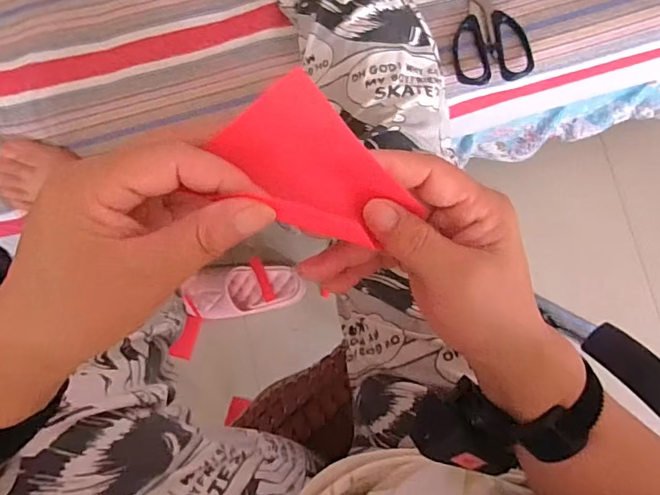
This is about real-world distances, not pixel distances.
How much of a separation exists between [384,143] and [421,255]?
0.238 meters

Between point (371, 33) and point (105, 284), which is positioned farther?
point (371, 33)

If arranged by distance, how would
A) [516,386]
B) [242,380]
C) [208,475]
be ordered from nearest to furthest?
1. [516,386]
2. [208,475]
3. [242,380]

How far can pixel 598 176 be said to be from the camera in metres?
1.015

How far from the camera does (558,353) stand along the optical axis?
0.795 ft

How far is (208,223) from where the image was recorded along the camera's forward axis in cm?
19.6

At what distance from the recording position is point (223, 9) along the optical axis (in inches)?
20.53

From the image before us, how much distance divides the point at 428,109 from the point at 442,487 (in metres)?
0.320

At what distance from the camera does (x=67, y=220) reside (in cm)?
18.4

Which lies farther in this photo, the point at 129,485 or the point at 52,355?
the point at 129,485

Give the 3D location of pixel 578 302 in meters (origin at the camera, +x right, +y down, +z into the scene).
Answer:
(0.601, 0.128, 1.124)

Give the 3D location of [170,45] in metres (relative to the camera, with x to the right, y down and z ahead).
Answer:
(-0.179, -0.229, 0.528)

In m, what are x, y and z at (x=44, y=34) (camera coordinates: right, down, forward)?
(-0.316, -0.240, 0.531)

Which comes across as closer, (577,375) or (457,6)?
(577,375)

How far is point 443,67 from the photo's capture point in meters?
0.496

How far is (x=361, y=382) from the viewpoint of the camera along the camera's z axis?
0.467 metres

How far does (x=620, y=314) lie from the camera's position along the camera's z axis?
103.7 centimetres

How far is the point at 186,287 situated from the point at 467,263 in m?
0.864

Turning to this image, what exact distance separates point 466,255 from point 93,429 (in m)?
0.246

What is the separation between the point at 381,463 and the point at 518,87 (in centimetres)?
41.4

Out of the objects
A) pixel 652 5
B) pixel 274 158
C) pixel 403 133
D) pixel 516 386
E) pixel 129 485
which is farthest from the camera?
pixel 652 5

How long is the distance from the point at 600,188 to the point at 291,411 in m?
0.849

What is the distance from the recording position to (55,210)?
186mm
